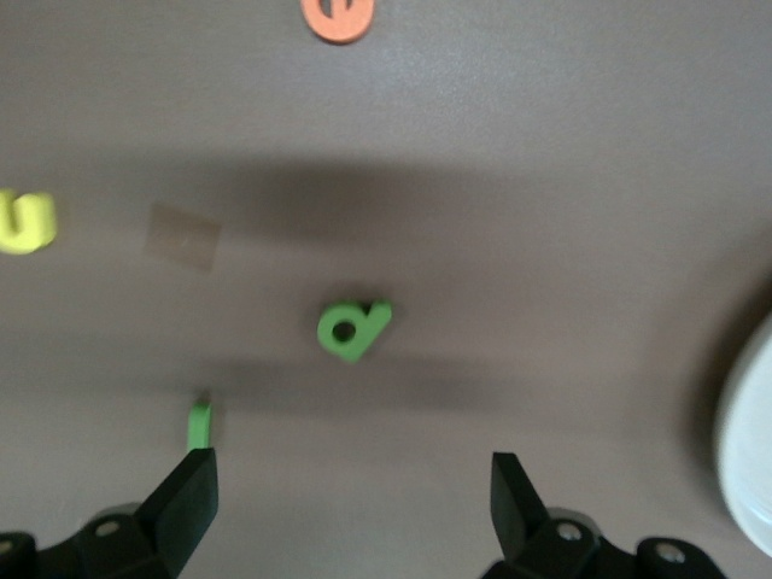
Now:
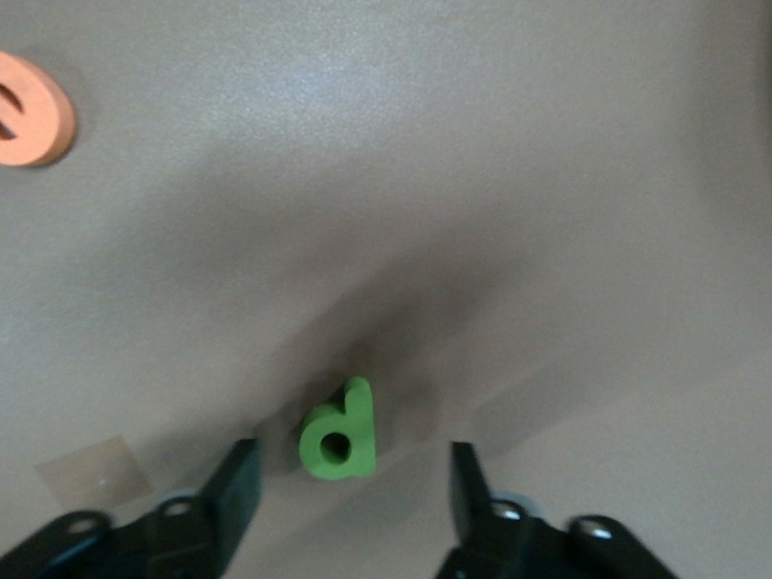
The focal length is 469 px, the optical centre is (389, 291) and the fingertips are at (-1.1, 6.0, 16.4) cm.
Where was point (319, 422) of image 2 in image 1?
[346, 311]
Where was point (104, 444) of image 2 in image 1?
[203, 221]
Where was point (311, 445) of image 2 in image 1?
[331, 321]
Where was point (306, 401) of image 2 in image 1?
[346, 291]
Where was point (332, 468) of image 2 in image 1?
[331, 341]
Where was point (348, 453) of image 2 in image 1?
[347, 340]
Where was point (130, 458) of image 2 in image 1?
[213, 243]
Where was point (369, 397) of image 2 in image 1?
[388, 318]
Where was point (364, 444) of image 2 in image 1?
[361, 343]
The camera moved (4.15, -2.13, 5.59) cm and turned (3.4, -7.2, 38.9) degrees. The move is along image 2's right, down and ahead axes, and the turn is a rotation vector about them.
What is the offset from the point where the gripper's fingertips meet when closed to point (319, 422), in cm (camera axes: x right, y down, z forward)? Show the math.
Same point in image 1: (346, 311)
Lens distortion: small
Corrected for the turn = (346, 311) rotated by (-3.4, 7.2, -38.9) degrees = (432, 340)
Disparity in x = 432 − 319 = 113 px
Pixels from centre = 432 − 389 = 43 px
Depth = (focal length × move right − pixels from centre × move ahead) ÷ disparity = (469 × 4.15 − 43 × 5.59) ÷ 113 = (1946.35 − 240.37) ÷ 113 = 1705.98 ÷ 113 = 15.1 cm
Right of the camera = (x − centre x) × depth ÷ focal length = (319 − 389) × 15.1 ÷ 469 = -2.3 cm
Down from the camera = (y − centre y) × depth ÷ focal length = (422 − 291) × 15.1 ÷ 469 = 4.2 cm
From the fingertips = (right, down, depth) − fingertips = (-2.3, 4.2, 15.1) − (-1.1, 6.0, 16.4) = (-1.2, -1.8, -1.3) cm
Between the fingers? no
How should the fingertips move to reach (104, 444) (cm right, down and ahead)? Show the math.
Same point in image 1: (203, 221)
Lens distortion: small
Corrected for the turn = (203, 221) rotated by (-3.4, 7.2, -38.9) degrees = (271, 357)
Disparity in x = 271 − 104 = 167 px
Pixels from centre = 271 − 389 = -118 px
Depth = (focal length × move right − pixels from centre × move ahead) ÷ disparity = (469 × 4.15 − (-118) × 5.59) ÷ 167 = (1946.35 − (-659.62)) ÷ 167 = 2605.97 ÷ 167 = 15.6 cm
Right of the camera ≈ -9.6 cm
Down from the camera ≈ 5.2 cm
From the fingertips = (right, down, depth) − fingertips = (-9.6, 5.2, 15.6) − (-1.1, 6.0, 16.4) = (-8.5, -0.8, -0.8) cm
Between the fingers? no
